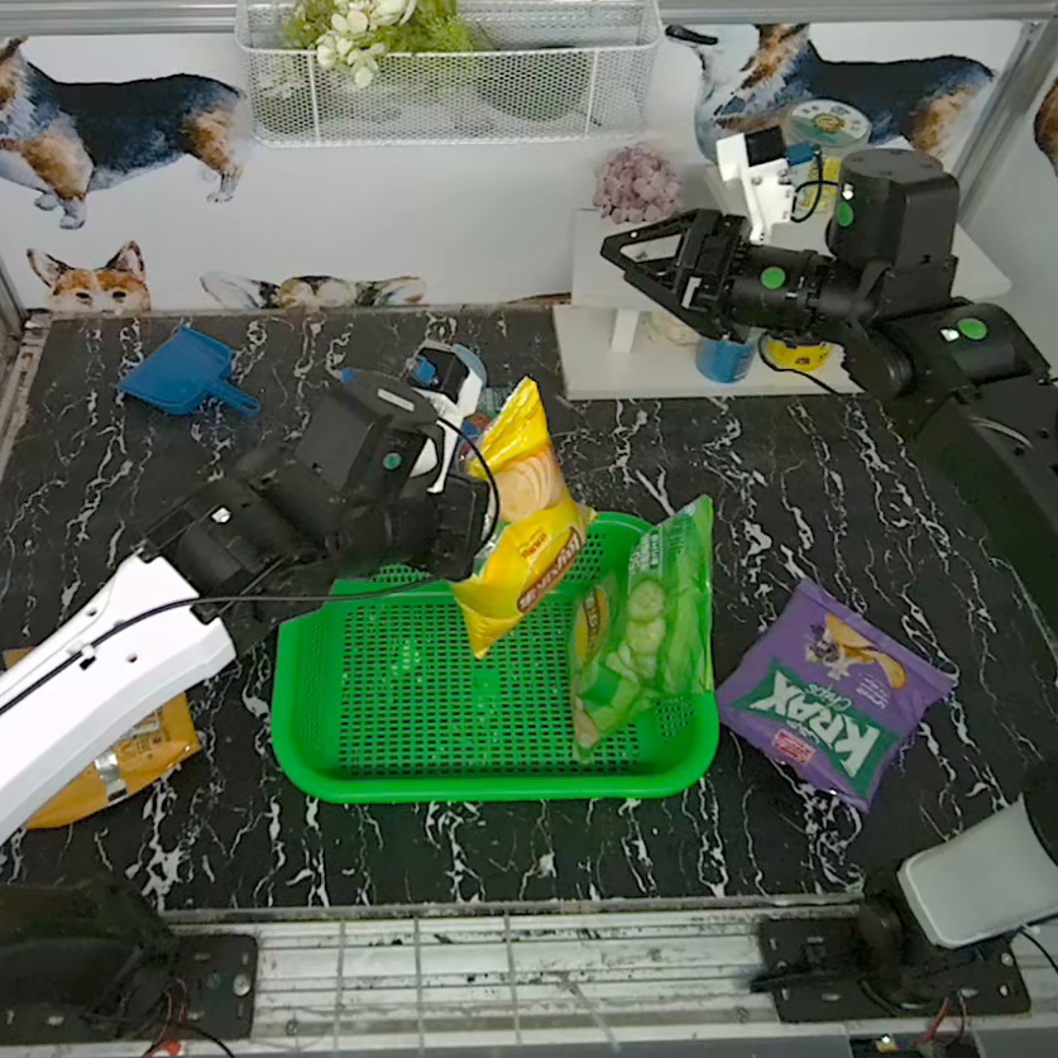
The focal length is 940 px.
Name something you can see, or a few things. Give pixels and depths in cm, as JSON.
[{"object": "purple Krax snack bag", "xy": [833, 697], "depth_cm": 87.2}, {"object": "blue plastic dustpan", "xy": [191, 370], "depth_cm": 119.7}]
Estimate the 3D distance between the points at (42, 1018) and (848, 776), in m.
0.69
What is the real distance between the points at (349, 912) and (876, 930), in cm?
40.9
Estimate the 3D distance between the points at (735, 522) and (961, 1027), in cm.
46.9
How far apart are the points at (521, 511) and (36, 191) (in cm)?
75.1
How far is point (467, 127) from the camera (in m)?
1.10
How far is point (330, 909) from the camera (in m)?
0.80
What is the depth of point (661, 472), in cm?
107.9
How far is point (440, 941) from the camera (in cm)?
78.4
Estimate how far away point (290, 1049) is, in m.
0.73
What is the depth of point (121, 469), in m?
1.09
